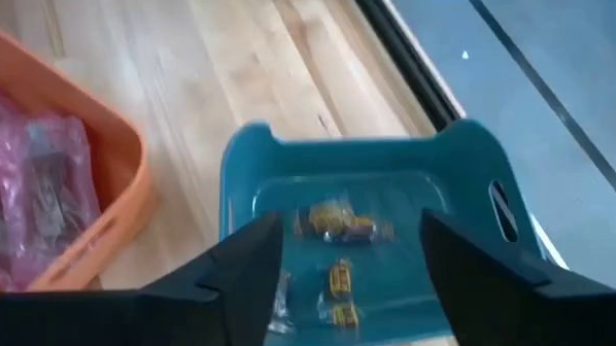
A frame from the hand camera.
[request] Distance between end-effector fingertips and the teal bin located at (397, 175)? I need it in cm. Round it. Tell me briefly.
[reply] It's 20 cm.
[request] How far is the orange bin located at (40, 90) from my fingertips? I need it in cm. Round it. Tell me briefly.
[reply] Close to 28 cm.
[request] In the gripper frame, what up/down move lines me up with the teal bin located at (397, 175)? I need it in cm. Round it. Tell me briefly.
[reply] Go 6 cm down.
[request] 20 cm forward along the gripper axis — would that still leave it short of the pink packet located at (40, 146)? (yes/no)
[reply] No.
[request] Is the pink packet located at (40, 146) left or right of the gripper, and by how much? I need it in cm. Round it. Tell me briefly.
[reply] 22 cm to the left, roughly.
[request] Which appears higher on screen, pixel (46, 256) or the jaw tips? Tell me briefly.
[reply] In the picture, the jaw tips appear higher than pixel (46, 256).
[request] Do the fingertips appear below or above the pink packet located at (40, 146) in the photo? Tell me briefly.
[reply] In the photo, the fingertips are below the pink packet located at (40, 146).
